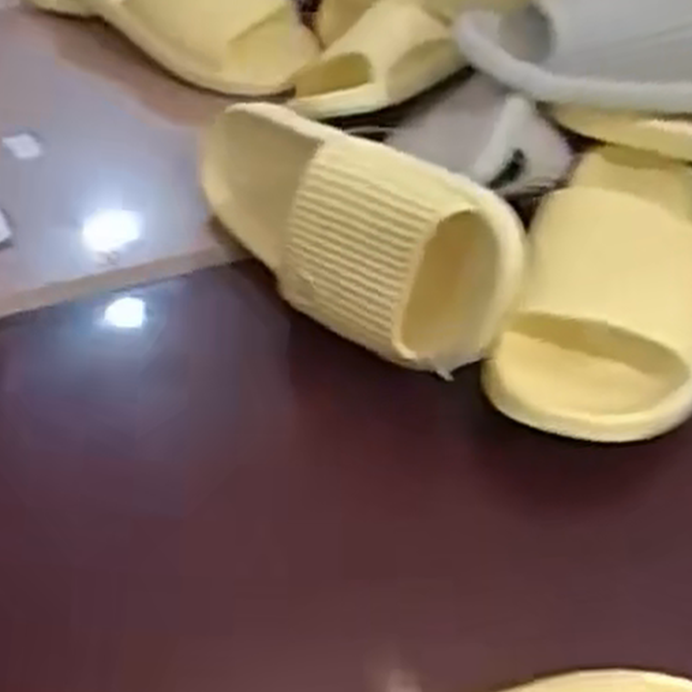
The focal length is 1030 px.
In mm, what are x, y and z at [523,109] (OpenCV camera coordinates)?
(101, -138, 612)

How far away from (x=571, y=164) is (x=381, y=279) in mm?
187

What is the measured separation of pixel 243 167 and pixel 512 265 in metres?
0.197

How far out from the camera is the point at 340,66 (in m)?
0.722

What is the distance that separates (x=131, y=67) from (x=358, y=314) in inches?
14.62

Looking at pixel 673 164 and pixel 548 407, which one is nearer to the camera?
pixel 548 407

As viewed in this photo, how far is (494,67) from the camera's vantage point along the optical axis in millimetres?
622

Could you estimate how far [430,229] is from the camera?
1.760 ft

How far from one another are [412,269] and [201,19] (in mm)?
389

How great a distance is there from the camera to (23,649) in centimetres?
70.2

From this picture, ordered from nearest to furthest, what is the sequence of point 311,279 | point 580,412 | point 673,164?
point 580,412, point 311,279, point 673,164

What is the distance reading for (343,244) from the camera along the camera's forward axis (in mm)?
559

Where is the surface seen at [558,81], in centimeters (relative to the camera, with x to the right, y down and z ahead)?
(12.3, -15.7, 62.4)

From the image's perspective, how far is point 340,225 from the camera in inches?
22.05

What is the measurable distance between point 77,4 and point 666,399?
0.579 meters

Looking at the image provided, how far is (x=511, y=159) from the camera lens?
0.598 meters

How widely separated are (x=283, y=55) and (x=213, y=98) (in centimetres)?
6.8

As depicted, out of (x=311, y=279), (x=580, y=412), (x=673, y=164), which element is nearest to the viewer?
(x=580, y=412)

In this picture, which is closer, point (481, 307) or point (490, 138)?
point (481, 307)

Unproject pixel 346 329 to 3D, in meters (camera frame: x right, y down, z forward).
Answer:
(-0.001, -0.010, 0.579)

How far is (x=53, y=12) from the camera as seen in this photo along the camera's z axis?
852mm

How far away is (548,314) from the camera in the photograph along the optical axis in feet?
1.738

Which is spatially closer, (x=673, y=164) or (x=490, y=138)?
(x=490, y=138)
